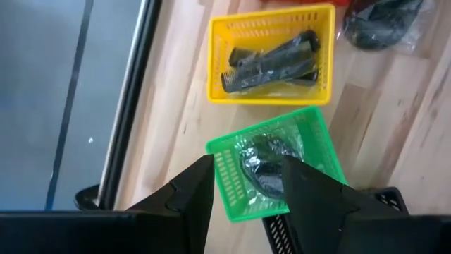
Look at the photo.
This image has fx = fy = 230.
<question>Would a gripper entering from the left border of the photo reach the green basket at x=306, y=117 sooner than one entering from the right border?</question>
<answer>no</answer>
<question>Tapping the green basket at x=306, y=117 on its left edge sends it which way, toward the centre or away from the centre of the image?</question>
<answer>away from the centre</answer>
